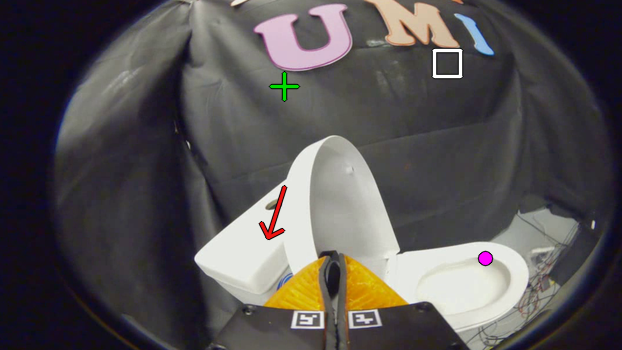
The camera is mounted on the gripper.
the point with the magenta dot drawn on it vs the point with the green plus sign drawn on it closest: the point with the magenta dot drawn on it
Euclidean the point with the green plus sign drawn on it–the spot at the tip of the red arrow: 49.2 cm
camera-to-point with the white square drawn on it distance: 42.7 cm
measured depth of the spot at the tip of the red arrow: 21.4 cm
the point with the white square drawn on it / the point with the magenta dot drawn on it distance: 73.2 cm
